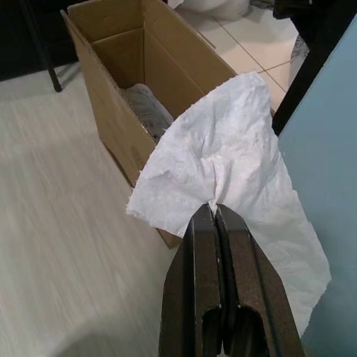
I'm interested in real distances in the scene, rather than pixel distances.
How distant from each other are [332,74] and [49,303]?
73.3 centimetres

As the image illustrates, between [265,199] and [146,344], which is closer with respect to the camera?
[265,199]

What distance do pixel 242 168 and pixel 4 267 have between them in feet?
2.616

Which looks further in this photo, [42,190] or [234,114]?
[42,190]

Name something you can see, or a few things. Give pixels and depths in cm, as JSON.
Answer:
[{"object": "crumpled white paper", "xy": [228, 159], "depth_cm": 12.3}]

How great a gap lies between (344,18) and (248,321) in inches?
11.49

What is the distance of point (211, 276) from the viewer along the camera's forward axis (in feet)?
0.235

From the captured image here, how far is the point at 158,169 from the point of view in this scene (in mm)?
120

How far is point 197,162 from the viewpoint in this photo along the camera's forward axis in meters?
0.118

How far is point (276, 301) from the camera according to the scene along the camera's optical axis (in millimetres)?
68

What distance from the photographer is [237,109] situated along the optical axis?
0.129 metres

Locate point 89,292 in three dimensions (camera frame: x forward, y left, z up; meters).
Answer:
(0.735, 0.215, -0.274)

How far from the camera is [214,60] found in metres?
0.541

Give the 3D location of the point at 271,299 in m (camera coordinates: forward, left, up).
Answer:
(0.068, -0.021, -0.027)

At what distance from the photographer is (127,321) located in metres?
0.712

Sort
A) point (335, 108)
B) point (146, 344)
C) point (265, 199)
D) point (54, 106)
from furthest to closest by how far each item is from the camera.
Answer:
point (54, 106)
point (146, 344)
point (335, 108)
point (265, 199)

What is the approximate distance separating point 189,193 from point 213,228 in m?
0.028

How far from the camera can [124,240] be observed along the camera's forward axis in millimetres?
799
